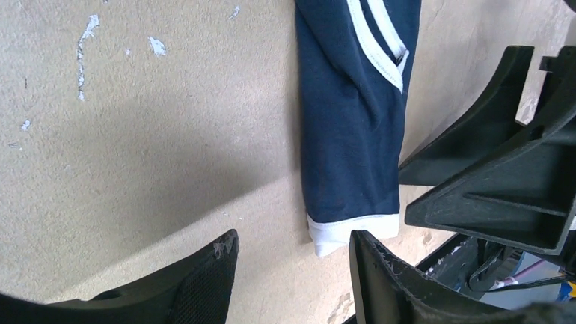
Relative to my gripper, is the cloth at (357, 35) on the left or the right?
right
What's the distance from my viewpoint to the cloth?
0.165 meters
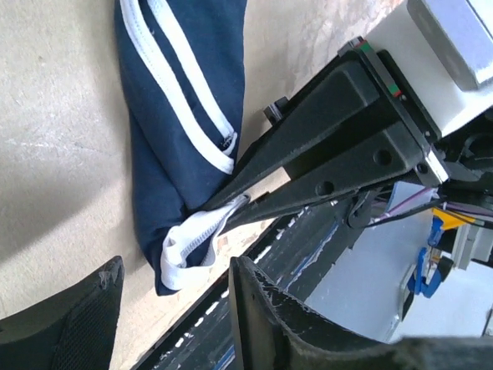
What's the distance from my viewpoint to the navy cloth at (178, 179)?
0.189 meters
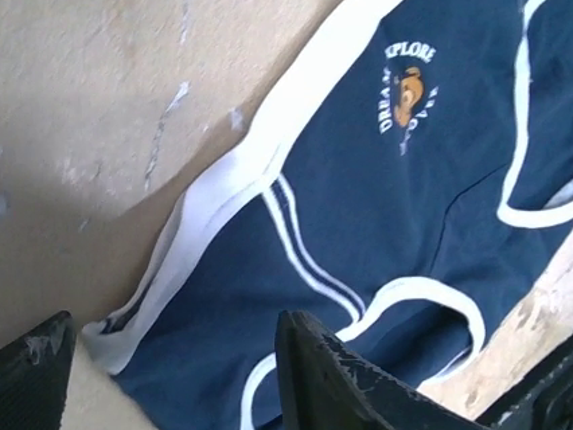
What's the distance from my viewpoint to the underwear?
0.211 meters
